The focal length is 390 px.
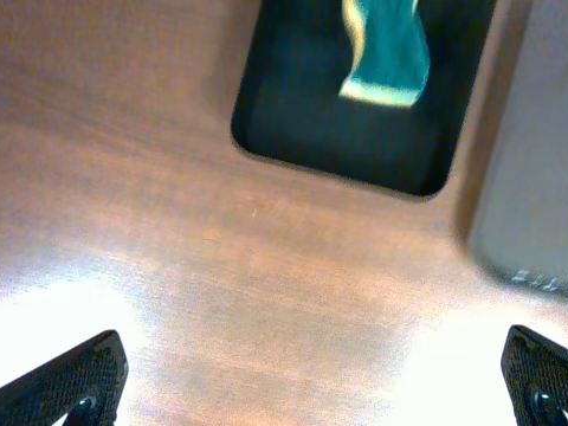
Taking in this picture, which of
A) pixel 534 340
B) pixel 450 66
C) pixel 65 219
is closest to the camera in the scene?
pixel 534 340

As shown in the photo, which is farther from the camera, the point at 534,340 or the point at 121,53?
the point at 121,53

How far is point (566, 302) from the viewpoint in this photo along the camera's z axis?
1.139 feet

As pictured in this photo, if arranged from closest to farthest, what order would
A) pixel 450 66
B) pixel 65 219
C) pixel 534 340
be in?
pixel 534 340 → pixel 450 66 → pixel 65 219

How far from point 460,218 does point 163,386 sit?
0.330 metres

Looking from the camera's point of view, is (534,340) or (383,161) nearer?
(534,340)

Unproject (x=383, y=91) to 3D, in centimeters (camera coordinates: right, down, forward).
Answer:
(8.6, -10.4, 32.4)

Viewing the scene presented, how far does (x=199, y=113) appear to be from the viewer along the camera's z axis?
0.366 meters

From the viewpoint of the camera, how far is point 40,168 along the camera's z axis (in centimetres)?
38.1

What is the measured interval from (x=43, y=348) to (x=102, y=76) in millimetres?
268

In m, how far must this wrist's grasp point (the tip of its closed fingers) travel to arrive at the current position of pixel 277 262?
0.274

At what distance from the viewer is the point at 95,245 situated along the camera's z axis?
0.381m

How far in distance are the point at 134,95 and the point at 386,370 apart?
0.355 metres

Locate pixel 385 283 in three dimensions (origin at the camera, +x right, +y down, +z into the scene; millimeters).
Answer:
(97, 67, 361)

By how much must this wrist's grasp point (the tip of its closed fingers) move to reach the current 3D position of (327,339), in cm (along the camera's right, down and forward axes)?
(3.5, 8.8, 27.4)

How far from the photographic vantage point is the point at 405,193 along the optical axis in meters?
0.354

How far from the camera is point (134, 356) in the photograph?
385 millimetres

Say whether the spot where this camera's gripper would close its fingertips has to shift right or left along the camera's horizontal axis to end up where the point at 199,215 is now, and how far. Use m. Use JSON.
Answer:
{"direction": "left", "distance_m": 0.086}

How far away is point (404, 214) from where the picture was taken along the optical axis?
0.356m

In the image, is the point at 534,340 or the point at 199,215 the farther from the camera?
the point at 199,215

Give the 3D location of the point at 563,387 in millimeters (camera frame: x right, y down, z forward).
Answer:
(54, 34, 69)

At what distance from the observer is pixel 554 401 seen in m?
0.072

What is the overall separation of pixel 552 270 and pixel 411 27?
262 mm

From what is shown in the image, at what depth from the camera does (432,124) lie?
1.139ft

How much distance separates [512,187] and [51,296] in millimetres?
454

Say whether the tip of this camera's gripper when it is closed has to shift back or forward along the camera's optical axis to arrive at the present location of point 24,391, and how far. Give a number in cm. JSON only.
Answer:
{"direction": "back", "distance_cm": 2.6}

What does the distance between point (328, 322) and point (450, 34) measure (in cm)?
29.2
